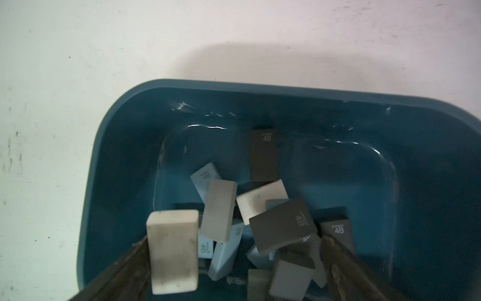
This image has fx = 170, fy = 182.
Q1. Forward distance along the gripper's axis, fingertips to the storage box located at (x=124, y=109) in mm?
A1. 56 millimeters.

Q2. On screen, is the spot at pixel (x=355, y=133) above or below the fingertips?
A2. The spot at pixel (x=355, y=133) appears above the fingertips in the image.

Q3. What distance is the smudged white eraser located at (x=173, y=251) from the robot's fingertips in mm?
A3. 34 millimeters, roughly.

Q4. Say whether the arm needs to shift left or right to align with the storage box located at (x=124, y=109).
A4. Should be left.

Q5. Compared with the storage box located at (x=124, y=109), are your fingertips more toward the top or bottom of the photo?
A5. The fingertips are nearer the bottom of the photo than the storage box located at (x=124, y=109).

